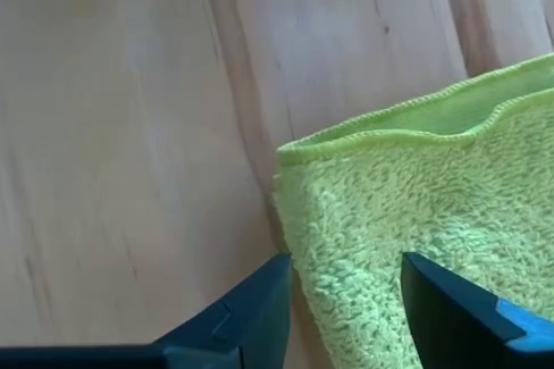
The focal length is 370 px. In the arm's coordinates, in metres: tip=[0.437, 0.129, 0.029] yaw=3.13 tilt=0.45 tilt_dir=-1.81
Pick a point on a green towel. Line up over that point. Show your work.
Green towel: at (486, 176)
Where the gripper would land: (338, 264)
Error right in the picture ≈ 0.060 m
Error up in the picture ≈ 0.032 m
Picture right, in the arm's axes = (cos(yaw), sin(yaw)) = (cos(3.13), sin(3.13)) = (-1.000, 0.012)
Picture up, in the arm's axes = (-sin(yaw), cos(yaw)) = (-0.012, -1.000)
Move = error right × picture right + error up × picture up = 0.060 × (-1.000, 0.012) + 0.032 × (-0.012, -1.000) = (-0.060, -0.031) m
Goal = tip + move = (0.437, 0.129) + (-0.060, -0.031) = (0.377, 0.098) m
Length of the move = √((-0.060)² + (-0.031)²) = 0.068 m
Lined up before the move (within 0.02 m)? 0.068 ≥ 0.02, so no
